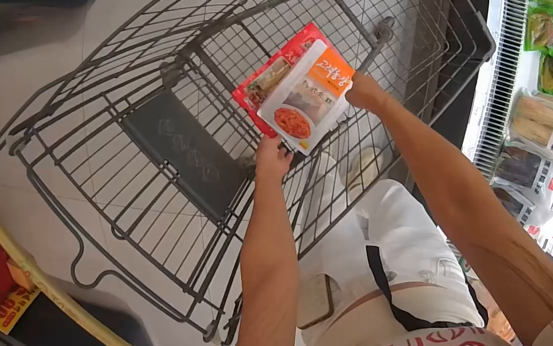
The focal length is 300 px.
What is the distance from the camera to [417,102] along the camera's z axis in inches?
40.62

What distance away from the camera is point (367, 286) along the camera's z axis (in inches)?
17.72

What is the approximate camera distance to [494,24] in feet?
1.94

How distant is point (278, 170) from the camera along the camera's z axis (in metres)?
0.57

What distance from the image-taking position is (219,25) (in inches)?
26.33

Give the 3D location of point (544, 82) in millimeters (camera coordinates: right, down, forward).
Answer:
(773, -278, 598)

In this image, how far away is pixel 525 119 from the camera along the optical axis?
611 millimetres

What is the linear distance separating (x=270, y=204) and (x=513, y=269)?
1.185 feet

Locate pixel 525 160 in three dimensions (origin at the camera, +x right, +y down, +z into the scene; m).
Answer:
(0.691, -0.039, 0.639)

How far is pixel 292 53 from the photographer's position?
26.30 inches

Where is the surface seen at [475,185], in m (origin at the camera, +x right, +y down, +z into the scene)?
(0.206, 0.013, 0.266)

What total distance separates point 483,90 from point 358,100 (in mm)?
477

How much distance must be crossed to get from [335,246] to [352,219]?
0.417 feet

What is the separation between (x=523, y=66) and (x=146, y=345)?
8.686 feet

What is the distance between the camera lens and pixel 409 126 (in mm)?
373

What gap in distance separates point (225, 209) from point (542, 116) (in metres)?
0.83

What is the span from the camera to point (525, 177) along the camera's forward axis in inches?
25.46
